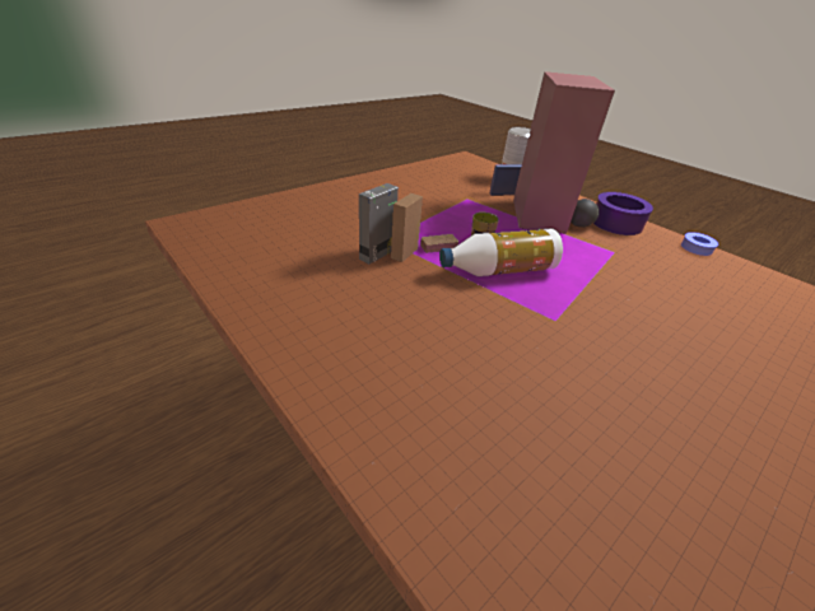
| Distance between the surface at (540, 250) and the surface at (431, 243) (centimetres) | 18.1 centimeters |
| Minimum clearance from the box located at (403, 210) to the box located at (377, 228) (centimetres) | 0.9 centimeters |
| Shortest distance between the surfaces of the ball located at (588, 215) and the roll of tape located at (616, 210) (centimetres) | 1.1 centimeters |
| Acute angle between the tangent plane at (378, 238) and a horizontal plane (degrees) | 90° |
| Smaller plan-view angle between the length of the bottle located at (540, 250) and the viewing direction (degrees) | 72° |
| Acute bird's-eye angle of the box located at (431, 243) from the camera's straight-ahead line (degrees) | 68° |
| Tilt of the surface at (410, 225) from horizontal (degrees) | 90° |
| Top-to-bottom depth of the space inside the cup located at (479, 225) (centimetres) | 3.7 centimeters |
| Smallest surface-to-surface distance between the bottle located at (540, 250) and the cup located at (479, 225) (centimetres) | 5.5 centimeters |
